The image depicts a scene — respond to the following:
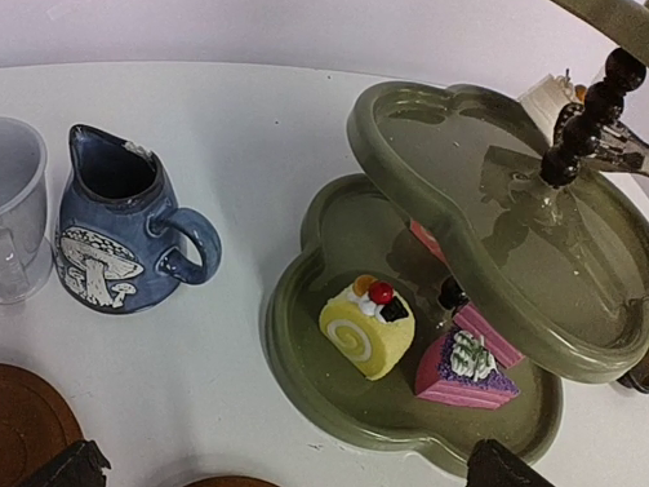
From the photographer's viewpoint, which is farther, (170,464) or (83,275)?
(83,275)

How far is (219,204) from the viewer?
0.348m

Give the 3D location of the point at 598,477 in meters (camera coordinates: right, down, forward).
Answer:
(0.238, 0.197, 0.294)

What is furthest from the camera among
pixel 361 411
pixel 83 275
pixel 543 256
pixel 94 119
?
pixel 94 119

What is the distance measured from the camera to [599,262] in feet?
0.761

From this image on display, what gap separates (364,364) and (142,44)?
42.5 cm

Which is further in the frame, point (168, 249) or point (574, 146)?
point (168, 249)

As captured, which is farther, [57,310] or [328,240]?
[328,240]

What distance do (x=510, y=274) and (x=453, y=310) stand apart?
15.0 cm

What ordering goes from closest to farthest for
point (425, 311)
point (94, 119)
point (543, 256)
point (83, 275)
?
1. point (543, 256)
2. point (83, 275)
3. point (425, 311)
4. point (94, 119)

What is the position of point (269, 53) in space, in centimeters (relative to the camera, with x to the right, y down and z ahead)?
(-6.8, -24.1, 52.4)

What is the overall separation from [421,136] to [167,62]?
1.110 feet

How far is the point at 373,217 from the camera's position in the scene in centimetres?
38.9

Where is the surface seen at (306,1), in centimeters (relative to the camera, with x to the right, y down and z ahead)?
(-1.8, -29.3, 48.2)

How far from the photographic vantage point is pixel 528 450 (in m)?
0.282

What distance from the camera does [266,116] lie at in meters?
0.443

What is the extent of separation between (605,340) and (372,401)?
15.1 centimetres

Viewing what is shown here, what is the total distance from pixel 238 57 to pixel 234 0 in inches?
3.11

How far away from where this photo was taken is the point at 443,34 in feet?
1.909

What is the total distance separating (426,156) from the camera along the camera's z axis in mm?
245

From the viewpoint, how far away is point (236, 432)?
0.791 feet

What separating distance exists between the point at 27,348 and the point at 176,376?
98 mm

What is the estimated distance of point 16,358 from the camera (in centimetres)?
21.8
